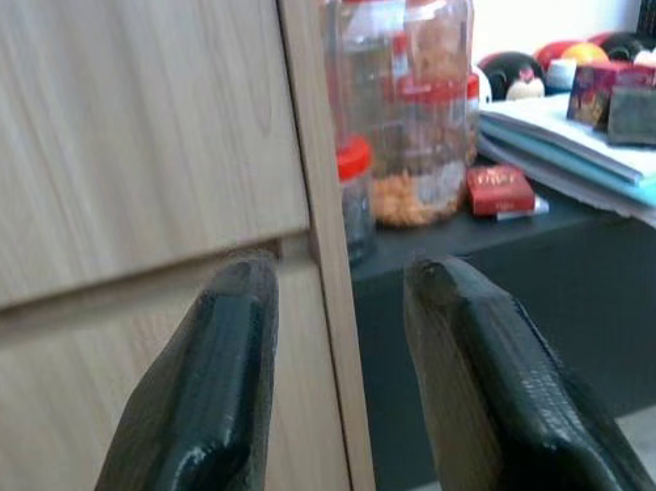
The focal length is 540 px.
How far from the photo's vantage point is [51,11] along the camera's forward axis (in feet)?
0.68

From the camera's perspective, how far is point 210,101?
242 mm

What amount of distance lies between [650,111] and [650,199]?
0.401ft

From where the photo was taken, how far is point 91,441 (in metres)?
0.30

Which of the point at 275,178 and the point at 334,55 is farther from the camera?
the point at 334,55

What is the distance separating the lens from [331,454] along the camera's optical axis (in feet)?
1.22

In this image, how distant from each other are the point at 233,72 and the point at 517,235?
414mm

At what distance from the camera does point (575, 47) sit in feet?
2.88

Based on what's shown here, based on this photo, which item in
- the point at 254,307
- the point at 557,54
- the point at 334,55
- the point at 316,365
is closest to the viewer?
the point at 254,307

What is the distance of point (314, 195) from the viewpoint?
0.917 ft

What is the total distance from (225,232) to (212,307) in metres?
0.20

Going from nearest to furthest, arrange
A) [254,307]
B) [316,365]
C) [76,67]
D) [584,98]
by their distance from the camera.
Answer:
[254,307]
[76,67]
[316,365]
[584,98]

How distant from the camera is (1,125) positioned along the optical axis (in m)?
0.22

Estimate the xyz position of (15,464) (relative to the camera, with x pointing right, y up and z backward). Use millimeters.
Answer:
(-177, -124, -294)

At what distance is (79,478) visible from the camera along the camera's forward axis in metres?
0.31

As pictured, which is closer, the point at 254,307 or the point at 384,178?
the point at 254,307

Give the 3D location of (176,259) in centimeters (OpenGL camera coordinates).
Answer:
(-7.8, -0.8, -27.1)

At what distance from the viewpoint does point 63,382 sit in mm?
282

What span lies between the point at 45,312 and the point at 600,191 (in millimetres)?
558

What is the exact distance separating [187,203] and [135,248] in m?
0.04

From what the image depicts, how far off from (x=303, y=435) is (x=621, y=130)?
0.49 m

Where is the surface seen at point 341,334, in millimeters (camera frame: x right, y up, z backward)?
(8, -55, -327)
